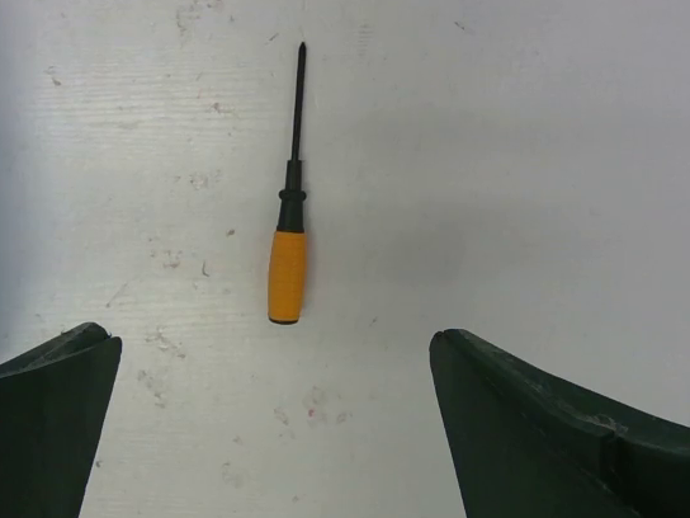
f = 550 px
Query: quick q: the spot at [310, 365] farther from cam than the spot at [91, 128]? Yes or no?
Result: Yes
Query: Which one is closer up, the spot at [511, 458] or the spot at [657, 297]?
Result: spot at [511, 458]
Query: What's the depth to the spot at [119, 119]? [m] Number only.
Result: 0.310
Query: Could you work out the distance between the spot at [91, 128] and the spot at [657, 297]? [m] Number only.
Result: 0.369
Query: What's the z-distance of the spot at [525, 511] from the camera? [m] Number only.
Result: 0.098
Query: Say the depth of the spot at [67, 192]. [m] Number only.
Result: 0.315
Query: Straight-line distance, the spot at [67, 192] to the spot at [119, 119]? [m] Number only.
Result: 0.054
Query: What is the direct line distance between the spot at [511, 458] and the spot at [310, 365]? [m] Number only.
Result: 0.261
